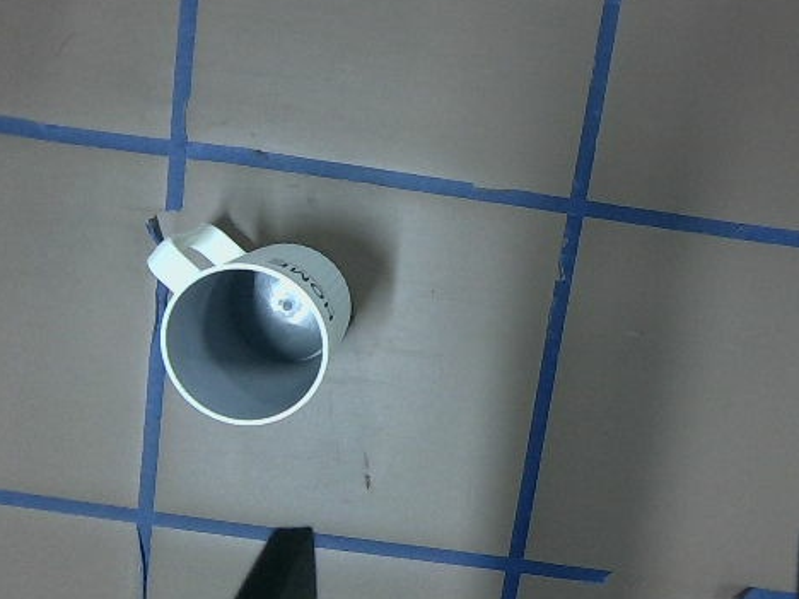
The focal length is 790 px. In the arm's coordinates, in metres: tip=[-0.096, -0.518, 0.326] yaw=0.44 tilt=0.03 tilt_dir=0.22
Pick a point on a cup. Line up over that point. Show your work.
Cup: at (255, 321)
Spot straight below the gripper: (498, 293)
Offset right in the image: about -0.151 m
Offset up in the image: about -0.013 m
Image right, in the arm's axes = (cos(yaw), sin(yaw)) = (cos(0.44), sin(0.44)) = (0.905, 0.426)
Image up, in the arm's axes = (-sin(yaw), cos(yaw)) = (-0.426, 0.905)
Move = offset right * image right + offset up * image up = -0.151 * (0.905, 0.426) + (-0.013) * (-0.426, 0.905) = (-0.131, -0.076) m
Goal = tip + move = (-0.096, -0.518) + (-0.131, -0.076) = (-0.227, -0.594) m
Length of the move = sqrt((-0.131)^2 + (-0.076)^2) = 0.151 m
Lined up before moving (within 0.02 m)? 0.151 >= 0.02, so no
